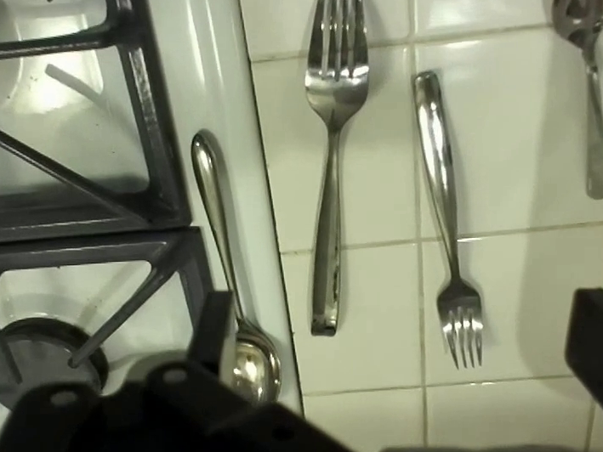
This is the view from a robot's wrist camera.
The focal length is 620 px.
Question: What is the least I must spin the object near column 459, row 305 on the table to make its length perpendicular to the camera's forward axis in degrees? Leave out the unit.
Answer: 73

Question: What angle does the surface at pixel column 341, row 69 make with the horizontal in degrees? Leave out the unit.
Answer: 5

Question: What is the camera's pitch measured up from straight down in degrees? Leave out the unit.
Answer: 29

